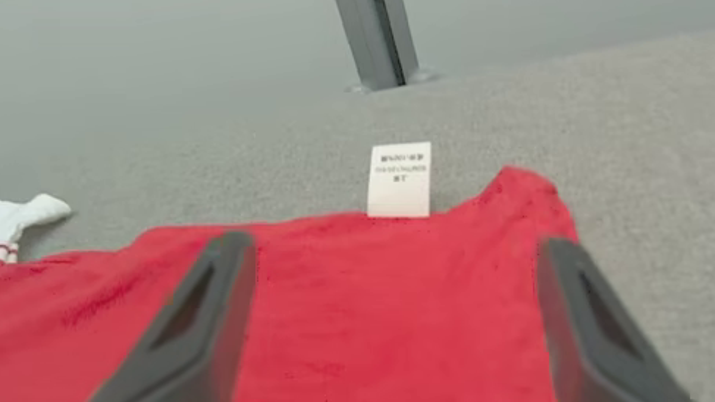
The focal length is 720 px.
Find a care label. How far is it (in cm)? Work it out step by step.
Position in the image: (398, 162)
Edge pixels: (399, 144), (399, 216)
Span in the image = 216 - 144 = 72 px
Actual span ≈ 3.0 cm
Depth = focal length · actual span / span in the image = 720 · 3.0 / 72 = 30.0 cm
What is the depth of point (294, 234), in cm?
29.1
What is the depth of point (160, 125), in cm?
79.9
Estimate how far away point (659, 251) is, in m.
0.25
